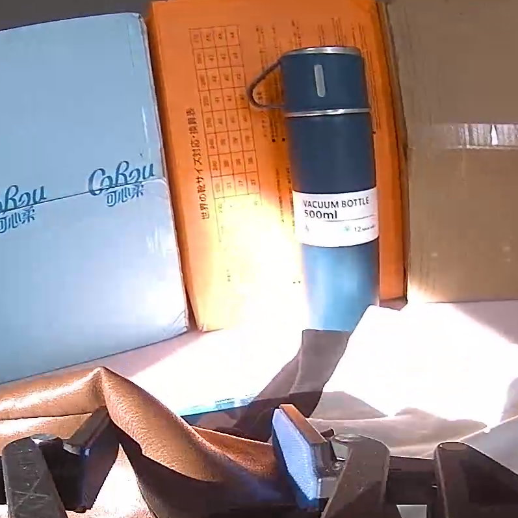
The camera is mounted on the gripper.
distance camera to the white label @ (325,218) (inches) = 13
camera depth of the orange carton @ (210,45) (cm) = 35
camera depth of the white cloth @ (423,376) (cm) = 26
